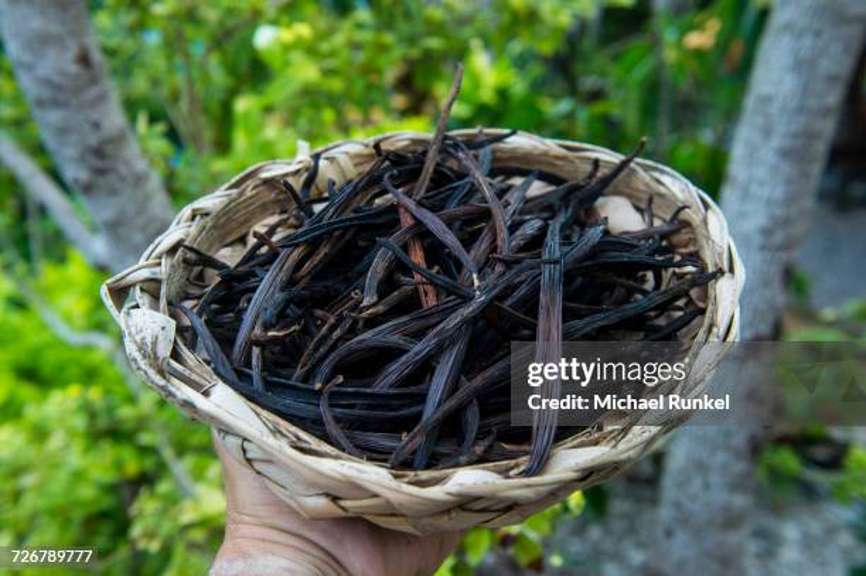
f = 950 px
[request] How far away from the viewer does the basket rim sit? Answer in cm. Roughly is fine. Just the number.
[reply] 40
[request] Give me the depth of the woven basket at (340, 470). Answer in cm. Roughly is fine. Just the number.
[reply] 38
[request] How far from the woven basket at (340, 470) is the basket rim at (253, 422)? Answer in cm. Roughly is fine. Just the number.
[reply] 5
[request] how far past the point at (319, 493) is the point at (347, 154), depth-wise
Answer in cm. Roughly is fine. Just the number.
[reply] 18
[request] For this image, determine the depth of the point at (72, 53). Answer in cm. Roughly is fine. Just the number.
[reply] 60
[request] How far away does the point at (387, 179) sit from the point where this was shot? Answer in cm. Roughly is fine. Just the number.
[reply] 53
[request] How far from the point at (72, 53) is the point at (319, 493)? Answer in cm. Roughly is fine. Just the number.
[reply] 36
